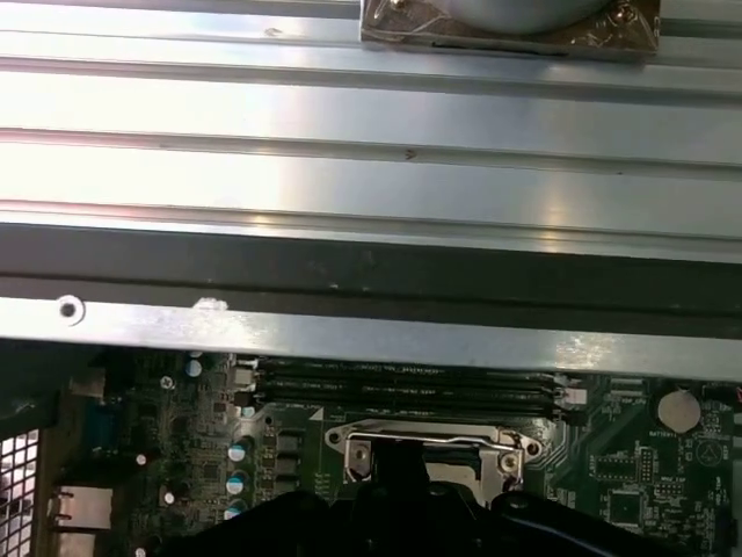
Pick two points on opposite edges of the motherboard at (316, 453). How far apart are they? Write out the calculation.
True span ≈ 30.1 cm
Opposite edges: (88, 453), (730, 453)
Span in pixels = 730 − 88 = 642 px
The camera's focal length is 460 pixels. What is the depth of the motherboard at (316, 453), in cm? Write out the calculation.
Distance from the camera = focal length × true span / span in pixels = 460 × 30.1 / 642 = 21.6 cm
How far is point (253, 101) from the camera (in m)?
0.250
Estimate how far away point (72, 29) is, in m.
0.250
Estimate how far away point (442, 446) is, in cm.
21.3
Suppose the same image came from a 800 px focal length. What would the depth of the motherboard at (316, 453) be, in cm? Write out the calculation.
Distance from the camera = focal length × true span / span in pixels = 800 × 30.1 / 642 = 37.5 cm
